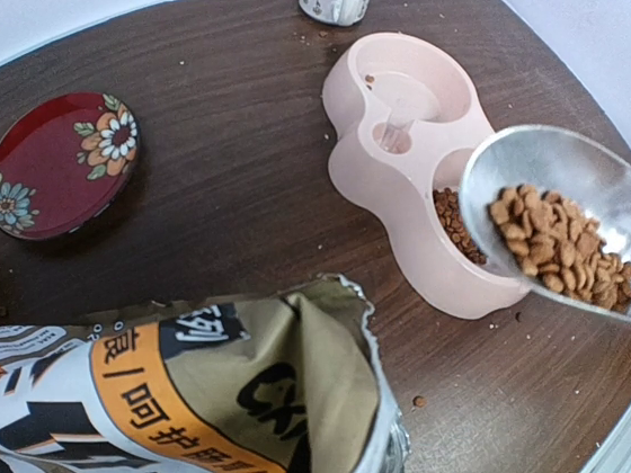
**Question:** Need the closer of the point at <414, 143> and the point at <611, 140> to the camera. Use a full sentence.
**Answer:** When the point at <414, 143> and the point at <611, 140> are compared by distance to the camera, the closer is the point at <414, 143>.

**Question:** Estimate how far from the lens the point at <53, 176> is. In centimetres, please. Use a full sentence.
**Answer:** The range from the camera to the point at <53, 176> is 28.0 centimeters.

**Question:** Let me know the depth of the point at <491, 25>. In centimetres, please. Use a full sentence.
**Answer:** The distance from the camera to the point at <491, 25> is 52.2 centimeters.

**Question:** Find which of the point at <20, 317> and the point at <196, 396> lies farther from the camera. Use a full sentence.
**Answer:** Between the point at <20, 317> and the point at <196, 396>, the more distant from the lens is the point at <20, 317>.

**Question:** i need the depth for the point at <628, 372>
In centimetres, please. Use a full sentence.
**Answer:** By my estimate, the point at <628, 372> is 31.1 centimeters from the camera.

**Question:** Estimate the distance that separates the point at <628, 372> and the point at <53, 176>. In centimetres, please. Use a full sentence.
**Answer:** A string stretched from the point at <628, 372> to the point at <53, 176> would measure 62.6 centimeters.

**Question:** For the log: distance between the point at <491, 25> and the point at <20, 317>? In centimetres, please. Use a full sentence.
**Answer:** From the point at <491, 25> to the point at <20, 317> it is 73.2 centimeters.

